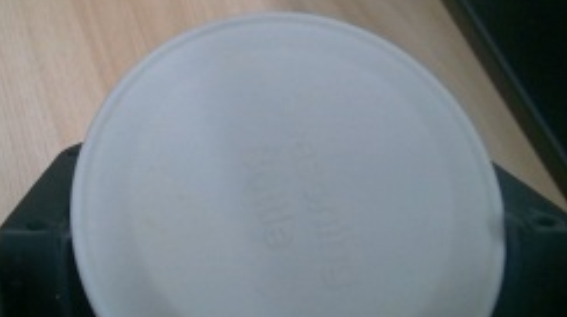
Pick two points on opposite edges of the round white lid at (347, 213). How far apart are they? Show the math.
True size: about 6.3 cm
Opposite edges: (73, 213), (500, 213)
Size in pixels = 500 - 73 = 427 px
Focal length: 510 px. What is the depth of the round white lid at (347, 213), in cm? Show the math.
Distance = focal length * true size / size in pixels = 510 * 6.3 / 427 = 7.5 cm
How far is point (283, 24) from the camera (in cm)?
8.5
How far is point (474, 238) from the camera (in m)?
0.07
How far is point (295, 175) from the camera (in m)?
0.08
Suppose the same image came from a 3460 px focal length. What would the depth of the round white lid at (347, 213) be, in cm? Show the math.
Distance = focal length * true size / size in pixels = 3460 * 6.3 / 427 = 51.0 cm
